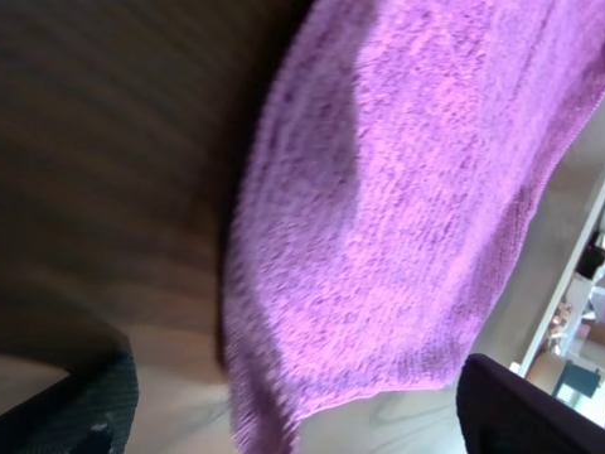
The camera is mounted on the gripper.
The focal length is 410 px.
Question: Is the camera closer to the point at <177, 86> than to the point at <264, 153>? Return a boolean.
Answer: True

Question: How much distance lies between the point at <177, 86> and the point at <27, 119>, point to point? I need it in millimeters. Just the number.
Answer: 28

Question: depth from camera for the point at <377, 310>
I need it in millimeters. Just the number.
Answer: 191

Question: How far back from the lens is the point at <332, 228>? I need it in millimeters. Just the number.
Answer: 139

